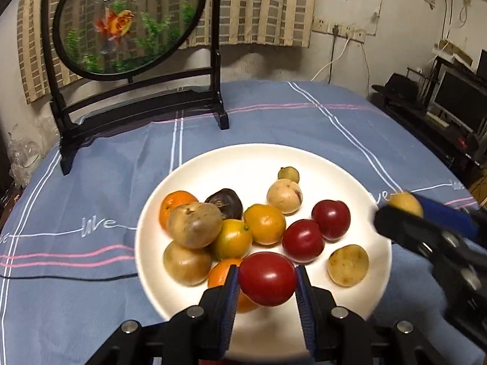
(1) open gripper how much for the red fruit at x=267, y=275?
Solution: Close to 29 mm.
